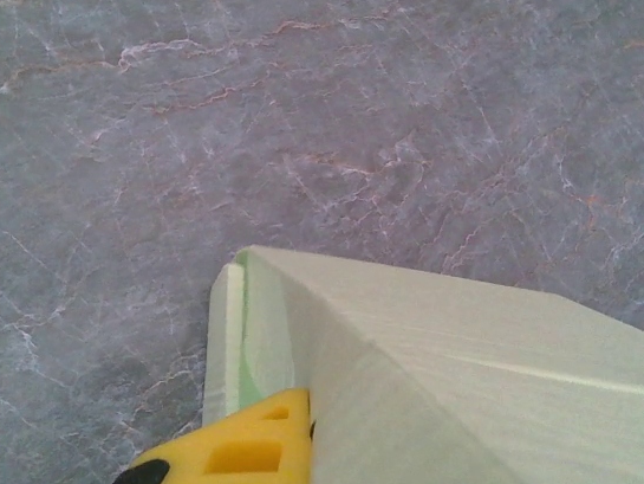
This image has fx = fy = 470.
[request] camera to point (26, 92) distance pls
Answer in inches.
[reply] ~7.0 in
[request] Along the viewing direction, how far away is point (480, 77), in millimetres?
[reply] ~295 mm
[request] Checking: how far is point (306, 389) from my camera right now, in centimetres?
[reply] ~8.8 cm
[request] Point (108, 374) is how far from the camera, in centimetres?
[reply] ~16.4 cm
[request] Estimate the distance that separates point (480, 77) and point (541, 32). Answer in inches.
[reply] ~3.5 in
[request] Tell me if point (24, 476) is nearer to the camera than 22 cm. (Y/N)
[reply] Y
